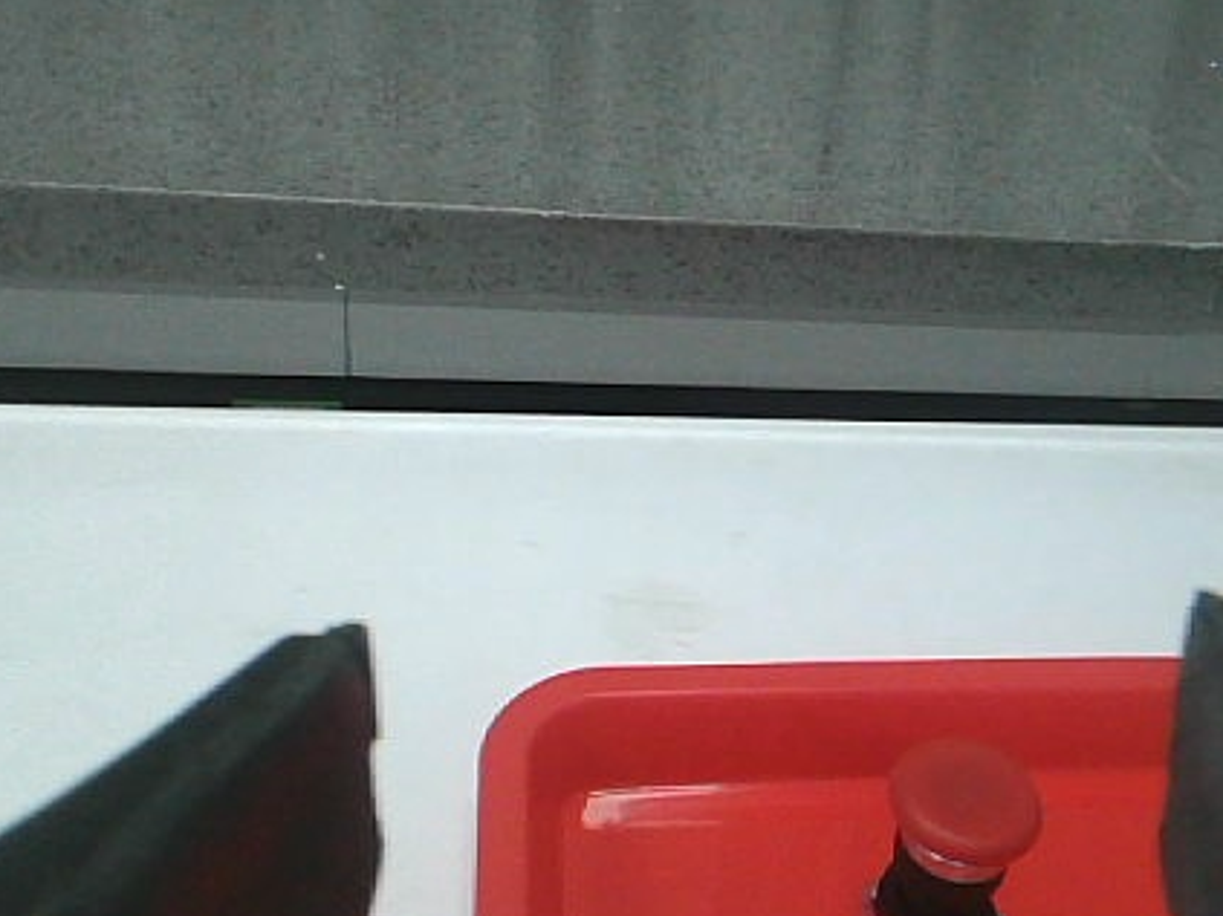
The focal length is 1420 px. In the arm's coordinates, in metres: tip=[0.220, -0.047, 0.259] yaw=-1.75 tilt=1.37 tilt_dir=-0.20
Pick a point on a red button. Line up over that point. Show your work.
Red button: pixel (958, 894)
Spot straight below the gripper: below the picture
Error right in the picture: about 0.087 m
Error up in the picture: about 0.157 m
Picture right, in the arm's axes = (cos(yaw), sin(yaw)) = (cos(-1.75), sin(-1.75)) = (-0.178, -0.984)
Picture up, in the arm's axes = (-sin(yaw), cos(yaw)) = (0.984, -0.178)
Move = error right * picture right + error up * picture up = 0.087 * (-0.178, -0.984) + 0.157 * (0.984, -0.178) = (0.139, -0.114) m
Goal = tip + move = (0.220, -0.047) + (0.139, -0.114) = (0.359, -0.161) m
Length of the move = sqrt(0.139^2 + (-0.114)^2) = 0.180 m
Lined up to begin with (within 0.02 m)? 0.180 >= 0.02, so no
